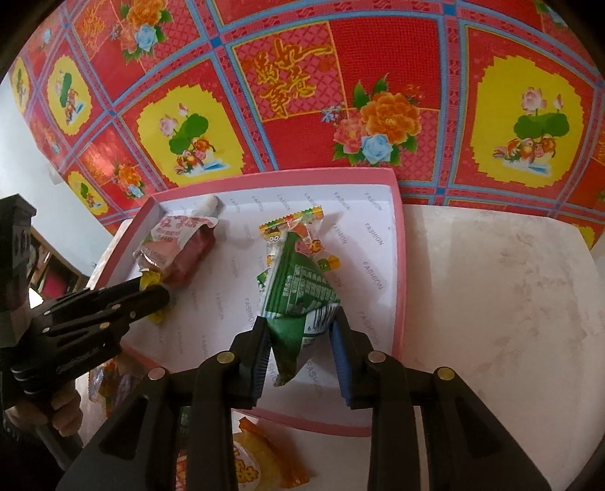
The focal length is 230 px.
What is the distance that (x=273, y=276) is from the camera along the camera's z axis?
0.350 ft

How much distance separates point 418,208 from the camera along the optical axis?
0.176m

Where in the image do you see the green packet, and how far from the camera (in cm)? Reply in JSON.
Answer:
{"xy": [298, 286], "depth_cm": 10.5}

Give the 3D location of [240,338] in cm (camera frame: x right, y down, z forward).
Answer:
(-2.6, 3.5, 9.0)

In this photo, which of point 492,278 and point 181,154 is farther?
point 181,154

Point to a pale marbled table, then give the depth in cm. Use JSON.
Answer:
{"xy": [491, 302], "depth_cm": 11.4}

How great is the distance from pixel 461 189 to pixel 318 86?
5.54 inches

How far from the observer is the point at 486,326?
0.107 metres

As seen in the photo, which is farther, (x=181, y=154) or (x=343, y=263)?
(x=181, y=154)

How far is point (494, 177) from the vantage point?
0.135 meters

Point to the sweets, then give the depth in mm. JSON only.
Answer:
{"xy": [295, 223], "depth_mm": 164}

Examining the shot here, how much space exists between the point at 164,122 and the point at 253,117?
3.63 inches

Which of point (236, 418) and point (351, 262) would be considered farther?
point (351, 262)

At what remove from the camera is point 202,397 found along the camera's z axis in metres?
0.055

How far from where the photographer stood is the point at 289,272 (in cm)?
10.7

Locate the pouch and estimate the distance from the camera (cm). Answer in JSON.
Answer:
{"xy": [177, 249], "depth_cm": 16.9}

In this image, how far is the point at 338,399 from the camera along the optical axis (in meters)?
0.110

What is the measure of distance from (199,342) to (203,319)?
1.8 cm

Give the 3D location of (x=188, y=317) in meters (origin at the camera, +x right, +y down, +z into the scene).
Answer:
(-0.092, 0.051, 0.166)

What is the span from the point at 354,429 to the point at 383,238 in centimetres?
12.7

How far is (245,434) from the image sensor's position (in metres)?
0.094
